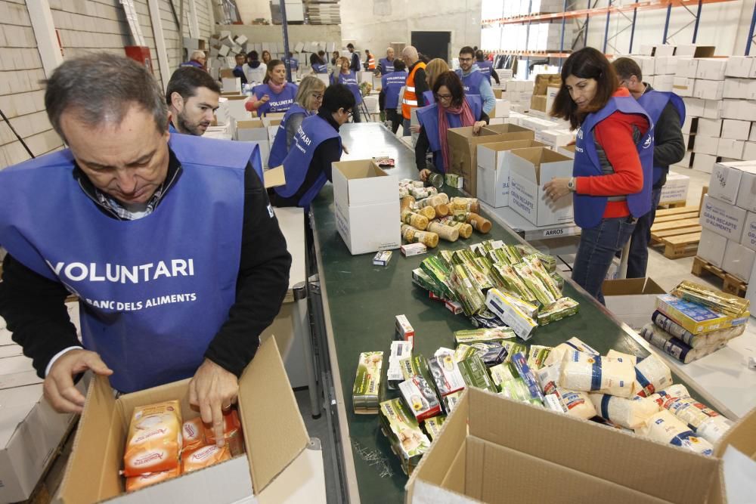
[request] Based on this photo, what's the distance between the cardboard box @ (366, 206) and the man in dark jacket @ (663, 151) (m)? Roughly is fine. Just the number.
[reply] 1.7
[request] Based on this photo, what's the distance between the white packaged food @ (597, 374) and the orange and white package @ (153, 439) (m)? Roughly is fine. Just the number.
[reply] 1.1
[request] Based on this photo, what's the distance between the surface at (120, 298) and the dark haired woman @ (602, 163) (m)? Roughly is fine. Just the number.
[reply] 1.9
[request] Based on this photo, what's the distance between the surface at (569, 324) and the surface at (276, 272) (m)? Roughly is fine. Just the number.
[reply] 1.0
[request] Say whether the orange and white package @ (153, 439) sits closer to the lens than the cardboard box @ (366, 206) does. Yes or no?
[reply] yes
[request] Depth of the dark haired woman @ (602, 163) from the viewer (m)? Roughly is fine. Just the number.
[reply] 2.3
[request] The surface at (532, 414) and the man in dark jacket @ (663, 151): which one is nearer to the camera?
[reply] surface at (532, 414)
